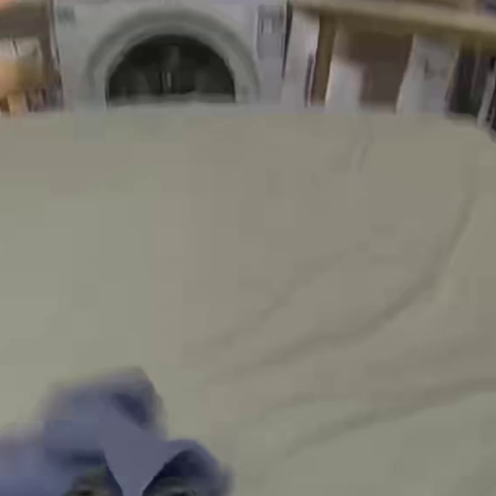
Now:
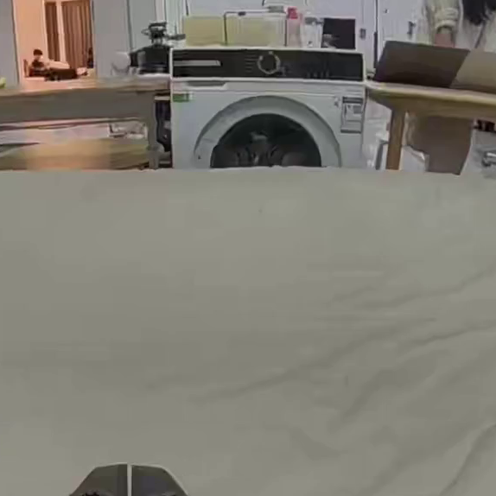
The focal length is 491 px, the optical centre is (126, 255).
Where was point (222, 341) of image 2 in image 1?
out of view
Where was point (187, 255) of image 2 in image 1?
[3, 268]
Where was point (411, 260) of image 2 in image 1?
[312, 267]
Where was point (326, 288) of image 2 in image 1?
[173, 330]
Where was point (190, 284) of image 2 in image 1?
out of view
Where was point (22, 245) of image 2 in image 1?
out of view
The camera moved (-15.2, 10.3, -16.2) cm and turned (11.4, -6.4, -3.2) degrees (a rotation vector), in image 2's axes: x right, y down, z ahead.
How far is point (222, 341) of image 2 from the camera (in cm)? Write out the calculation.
Match in image 1: out of view, so can't triangulate
Depth by eye ≈ 44.6 cm
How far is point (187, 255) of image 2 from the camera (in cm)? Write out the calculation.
Match in image 1: (3, 268)
Lens distortion: small
With the camera's turn undone = (3, 268) rotated by (-11.4, 6.4, 3.2) degrees = (55, 361)
Shift in x = 55 − 187 = -132 px
Pixels from centre = 55 − 126 = -71 px
Depth = (focal length × move right − pixels from centre × move ahead) ÷ shift = (491 × (-15.2) − (-71) × (-16.2)) ÷ (-132) = (-7463.2 − 1150.2) ÷ (-132) = -8613.4 ÷ (-132) = 65.3 cm
